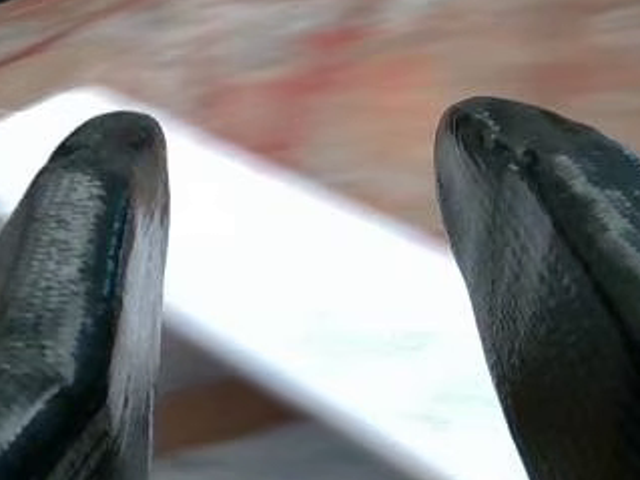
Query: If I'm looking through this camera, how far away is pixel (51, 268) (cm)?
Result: about 6.0 centimetres
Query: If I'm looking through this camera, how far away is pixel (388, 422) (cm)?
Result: about 15.8 centimetres
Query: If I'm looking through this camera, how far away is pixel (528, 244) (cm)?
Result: about 7.4 centimetres
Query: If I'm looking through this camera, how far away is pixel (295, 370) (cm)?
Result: about 17.4 centimetres
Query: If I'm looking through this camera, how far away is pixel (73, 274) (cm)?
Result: about 6.0 centimetres
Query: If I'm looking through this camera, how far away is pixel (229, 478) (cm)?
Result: about 21.1 centimetres
